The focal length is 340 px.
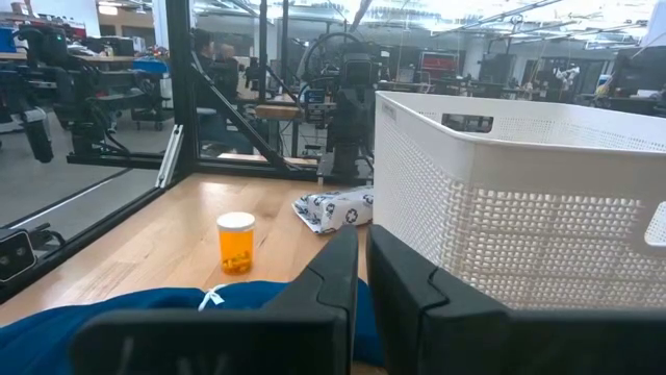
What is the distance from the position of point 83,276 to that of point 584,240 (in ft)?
1.584

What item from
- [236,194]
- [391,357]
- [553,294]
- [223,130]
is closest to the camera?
[391,357]

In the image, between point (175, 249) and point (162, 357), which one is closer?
point (162, 357)

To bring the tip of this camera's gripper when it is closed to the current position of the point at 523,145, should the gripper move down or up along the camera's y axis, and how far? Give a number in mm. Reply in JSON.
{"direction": "up", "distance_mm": 39}

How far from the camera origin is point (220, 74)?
73.7cm

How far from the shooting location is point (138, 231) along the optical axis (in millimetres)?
500

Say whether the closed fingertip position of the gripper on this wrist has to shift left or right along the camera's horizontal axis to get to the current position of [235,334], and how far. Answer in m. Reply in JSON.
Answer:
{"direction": "left", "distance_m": 0.020}

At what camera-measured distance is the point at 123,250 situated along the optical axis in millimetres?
448

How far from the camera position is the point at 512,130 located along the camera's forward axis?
51.1cm

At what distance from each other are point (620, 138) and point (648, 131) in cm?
3.2

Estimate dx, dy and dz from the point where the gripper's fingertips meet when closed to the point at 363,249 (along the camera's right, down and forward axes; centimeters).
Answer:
(3.5, 7.0, 38.2)

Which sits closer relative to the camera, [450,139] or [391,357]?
[391,357]

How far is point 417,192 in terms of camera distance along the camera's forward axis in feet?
0.842

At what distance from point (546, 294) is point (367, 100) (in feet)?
1.457

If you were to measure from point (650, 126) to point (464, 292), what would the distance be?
47.0cm

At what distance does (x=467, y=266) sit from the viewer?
19.3cm

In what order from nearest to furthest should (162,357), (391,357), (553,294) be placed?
1. (162,357)
2. (391,357)
3. (553,294)

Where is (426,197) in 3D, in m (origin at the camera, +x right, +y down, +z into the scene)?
(0.066, 0.006, 0.235)

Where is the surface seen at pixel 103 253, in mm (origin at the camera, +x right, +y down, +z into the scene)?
(-302, 86, 440)

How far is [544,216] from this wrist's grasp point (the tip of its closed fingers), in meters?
0.122

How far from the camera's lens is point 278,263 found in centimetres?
44.7

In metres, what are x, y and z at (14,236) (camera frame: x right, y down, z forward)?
(-0.342, 0.052, 0.358)

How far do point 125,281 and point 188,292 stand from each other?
0.573 ft

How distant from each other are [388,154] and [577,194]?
8.05 inches

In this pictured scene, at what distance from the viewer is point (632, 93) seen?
3264 mm

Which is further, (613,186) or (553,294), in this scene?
(553,294)

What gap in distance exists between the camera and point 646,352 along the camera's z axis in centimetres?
3.4
